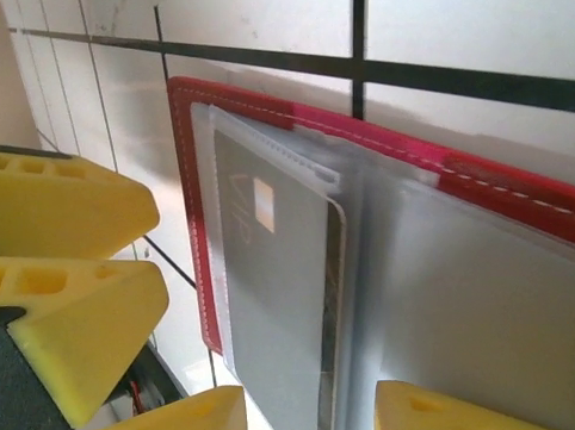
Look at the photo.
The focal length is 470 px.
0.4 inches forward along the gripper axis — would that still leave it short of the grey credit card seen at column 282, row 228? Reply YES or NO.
YES.
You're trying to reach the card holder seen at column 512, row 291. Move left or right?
right
